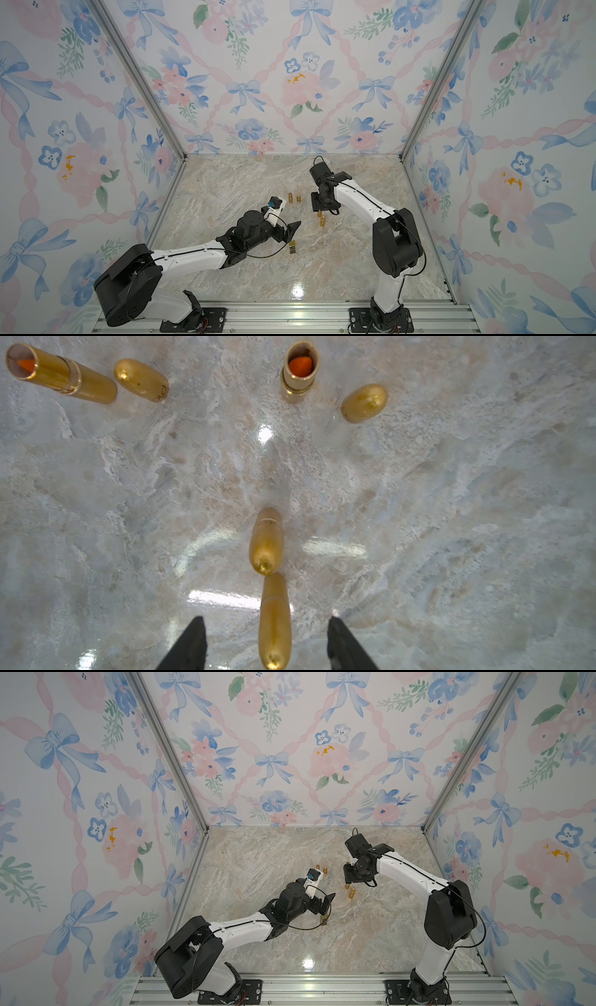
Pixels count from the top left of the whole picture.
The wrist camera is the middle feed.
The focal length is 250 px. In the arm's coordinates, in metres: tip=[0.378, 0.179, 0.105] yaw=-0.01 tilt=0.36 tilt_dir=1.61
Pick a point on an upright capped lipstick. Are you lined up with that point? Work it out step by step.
Upright capped lipstick: pixel (274, 623)
Going straight down, the gripper lands at: (274, 545)
Offset right in the picture: about 0.001 m
Offset up in the picture: about -0.022 m
Picture right, in the arm's axes = (cos(yaw), sin(yaw)) = (cos(-0.01), sin(-0.01)) = (1.000, -0.010)
Picture up, in the arm's axes = (-sin(yaw), cos(yaw)) = (0.010, 1.000)
Move = offset right * picture right + offset up * picture up = 0.001 * (1.000, -0.010) + (-0.022) * (0.010, 1.000) = (0.001, -0.022) m
New position = tip + move = (0.378, 0.179) + (0.001, -0.022) = (0.379, 0.157) m
Distance to move = sqrt(0.001^2 + (-0.022)^2) = 0.022 m
Lined up (within 0.02 m)? 0.022 >= 0.02, so no
